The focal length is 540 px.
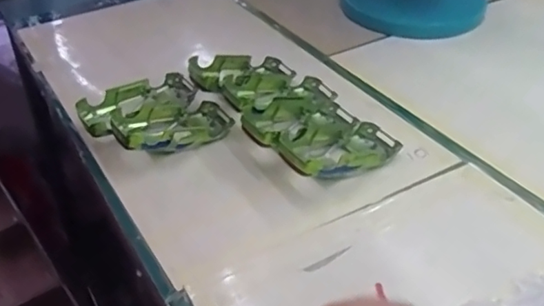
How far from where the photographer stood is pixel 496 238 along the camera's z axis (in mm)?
493

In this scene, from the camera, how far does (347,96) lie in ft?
2.102

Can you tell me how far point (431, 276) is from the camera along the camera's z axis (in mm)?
466

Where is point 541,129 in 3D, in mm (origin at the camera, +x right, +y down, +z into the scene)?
(288, -25, 638)

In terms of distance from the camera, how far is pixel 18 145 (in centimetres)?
105.7

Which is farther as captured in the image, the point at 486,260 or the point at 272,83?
the point at 272,83

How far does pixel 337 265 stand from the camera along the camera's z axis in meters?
0.467

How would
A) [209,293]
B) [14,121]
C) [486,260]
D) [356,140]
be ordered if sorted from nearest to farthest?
[209,293] → [486,260] → [356,140] → [14,121]

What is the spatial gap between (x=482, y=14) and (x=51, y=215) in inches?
38.57

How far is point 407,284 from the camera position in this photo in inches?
18.04

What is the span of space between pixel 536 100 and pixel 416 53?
15.3cm

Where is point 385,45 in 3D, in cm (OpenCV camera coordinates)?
(14.8, -14.4, 76.3)

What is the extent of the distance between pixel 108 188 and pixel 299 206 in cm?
18.4

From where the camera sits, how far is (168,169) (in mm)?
546

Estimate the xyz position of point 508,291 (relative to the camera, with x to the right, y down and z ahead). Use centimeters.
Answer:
(18.4, 11.0, 45.7)

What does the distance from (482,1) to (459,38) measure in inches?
2.92

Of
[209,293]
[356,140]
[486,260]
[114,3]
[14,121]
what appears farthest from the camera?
[14,121]

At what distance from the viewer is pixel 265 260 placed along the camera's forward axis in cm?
46.1

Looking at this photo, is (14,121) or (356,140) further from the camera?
(14,121)

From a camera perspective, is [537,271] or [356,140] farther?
[356,140]

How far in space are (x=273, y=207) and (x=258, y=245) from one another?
0.052 m

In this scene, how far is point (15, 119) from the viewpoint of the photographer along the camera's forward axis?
1.011 metres

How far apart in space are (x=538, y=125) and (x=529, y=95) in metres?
0.058
